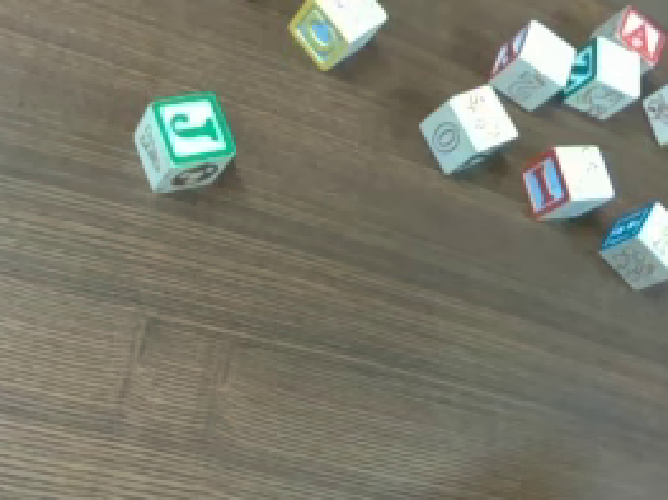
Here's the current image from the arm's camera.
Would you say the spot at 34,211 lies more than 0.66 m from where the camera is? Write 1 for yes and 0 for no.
0
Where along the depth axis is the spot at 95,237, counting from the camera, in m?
Roughly 0.331 m.
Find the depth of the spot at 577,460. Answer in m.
Roughly 0.401 m.
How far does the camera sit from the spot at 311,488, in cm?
Somewhere near 33.7 cm.
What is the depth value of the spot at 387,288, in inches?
It's 15.2 in away.
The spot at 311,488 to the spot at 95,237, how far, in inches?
I'd say 5.3 in.
